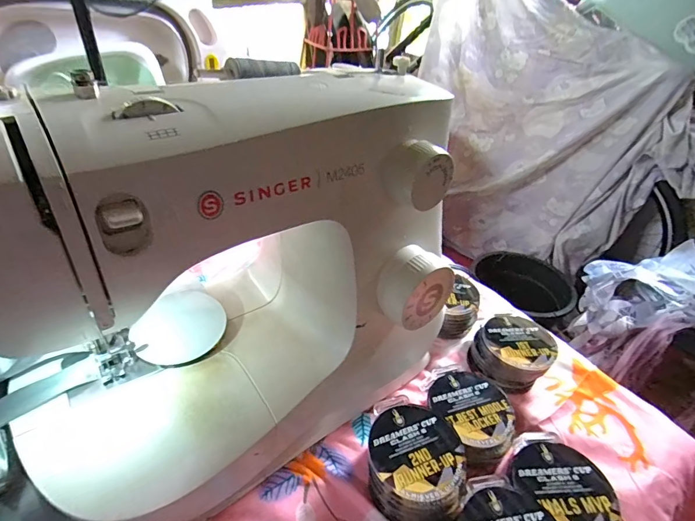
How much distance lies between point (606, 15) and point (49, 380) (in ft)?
5.453

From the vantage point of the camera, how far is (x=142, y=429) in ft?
0.880

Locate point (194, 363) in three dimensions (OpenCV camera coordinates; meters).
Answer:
(-0.119, 0.080, 0.309)

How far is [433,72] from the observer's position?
1.454 metres

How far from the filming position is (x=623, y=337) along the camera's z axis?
0.857 metres

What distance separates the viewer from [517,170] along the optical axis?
4.665 ft

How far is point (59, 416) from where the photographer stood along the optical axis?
10.59 inches

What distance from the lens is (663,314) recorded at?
0.810 m

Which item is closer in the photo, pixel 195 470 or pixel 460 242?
pixel 195 470

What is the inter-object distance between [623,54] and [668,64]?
5.31 inches

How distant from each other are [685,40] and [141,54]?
1.753 metres

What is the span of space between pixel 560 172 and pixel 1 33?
6.002 feet

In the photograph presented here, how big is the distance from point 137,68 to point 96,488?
5.081 ft

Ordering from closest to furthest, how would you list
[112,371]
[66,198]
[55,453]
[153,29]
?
[66,198], [55,453], [112,371], [153,29]

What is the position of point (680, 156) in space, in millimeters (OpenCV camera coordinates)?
(984, -308, 1174)

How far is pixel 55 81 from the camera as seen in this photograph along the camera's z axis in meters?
1.312

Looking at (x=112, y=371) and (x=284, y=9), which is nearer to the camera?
(x=112, y=371)

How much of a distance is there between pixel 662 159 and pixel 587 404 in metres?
1.144

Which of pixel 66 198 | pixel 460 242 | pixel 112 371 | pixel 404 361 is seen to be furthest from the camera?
pixel 460 242

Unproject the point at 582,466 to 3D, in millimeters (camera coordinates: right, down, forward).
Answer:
(189, 165, 319)

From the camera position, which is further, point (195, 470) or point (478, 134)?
point (478, 134)

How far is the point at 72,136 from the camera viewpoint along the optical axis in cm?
17.7

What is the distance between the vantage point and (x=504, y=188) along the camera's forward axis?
146.9 centimetres
